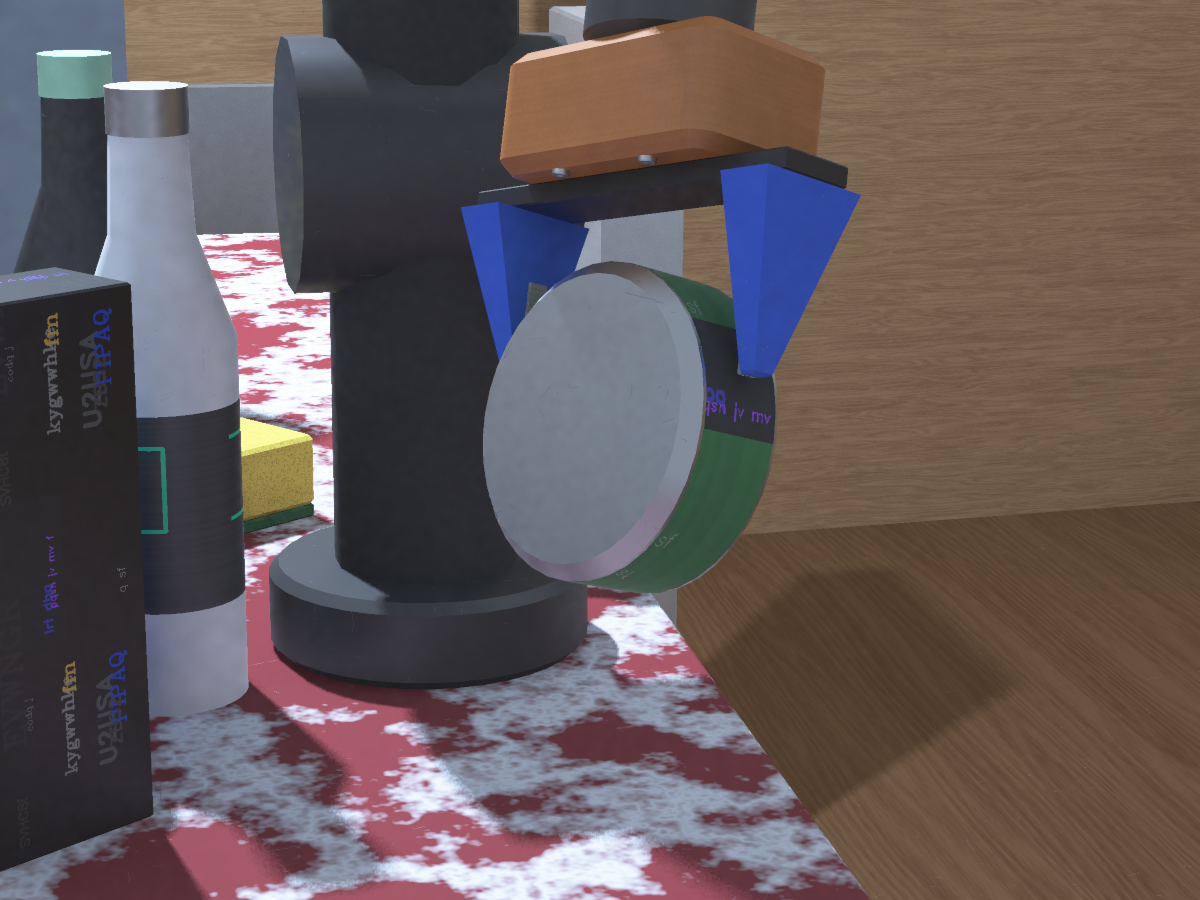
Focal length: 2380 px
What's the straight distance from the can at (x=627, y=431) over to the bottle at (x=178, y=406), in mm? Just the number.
302
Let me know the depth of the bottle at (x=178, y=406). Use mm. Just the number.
862
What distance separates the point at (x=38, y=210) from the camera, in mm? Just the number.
983
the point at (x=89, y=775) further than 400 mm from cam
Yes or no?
yes
